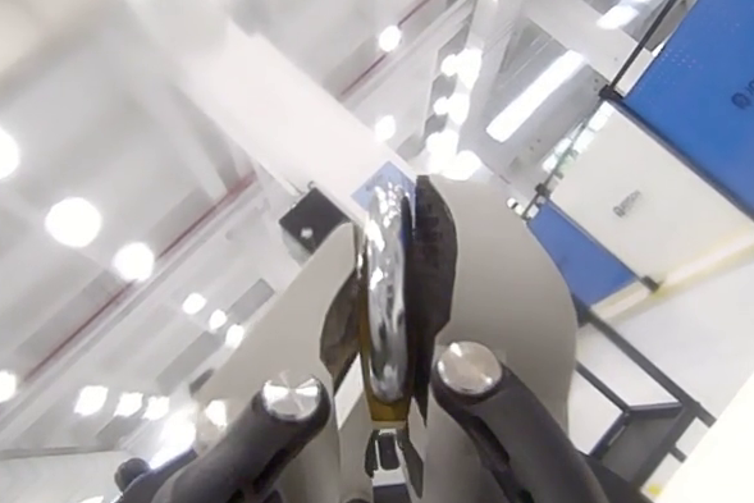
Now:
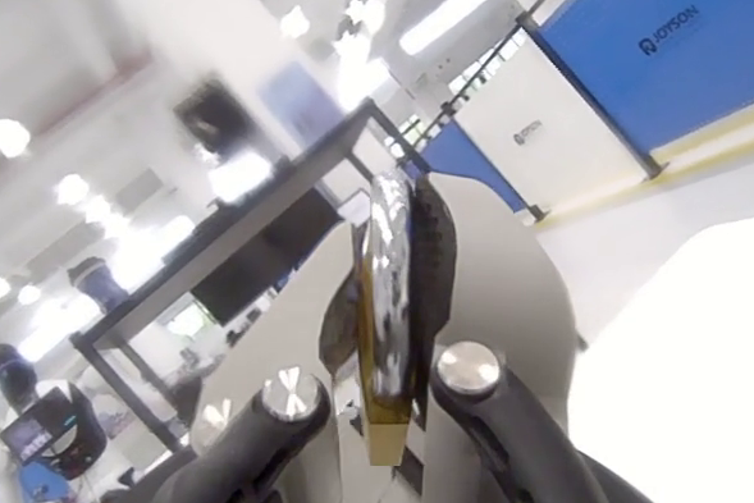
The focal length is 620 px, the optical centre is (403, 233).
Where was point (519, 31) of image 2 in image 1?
[603, 103]
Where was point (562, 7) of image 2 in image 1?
[646, 73]
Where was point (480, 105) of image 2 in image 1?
[575, 181]
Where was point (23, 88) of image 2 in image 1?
[148, 217]
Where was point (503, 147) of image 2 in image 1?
[604, 222]
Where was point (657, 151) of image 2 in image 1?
out of view
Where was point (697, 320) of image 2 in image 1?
out of view
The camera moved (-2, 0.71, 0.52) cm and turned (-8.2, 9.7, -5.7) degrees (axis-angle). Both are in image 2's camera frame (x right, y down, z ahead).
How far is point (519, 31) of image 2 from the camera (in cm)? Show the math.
Same point in image 1: (603, 103)
Lens distortion: small
Without the rotation = (603, 103) rotated by (8.2, -9.7, 5.7) degrees = (514, 30)
Parallax in x = 514 - 519 = -5 px, too small to triangulate
Estimated depth ≈ 343.4 cm
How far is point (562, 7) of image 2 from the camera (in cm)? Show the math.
Same point in image 1: (646, 73)
Lens distortion: small
Without the rotation = (646, 73) rotated by (8.2, -9.7, 5.7) degrees = (558, 6)
Parallax in x = 558 - 562 = -4 px, too small to triangulate
Estimated depth ≈ 315.8 cm
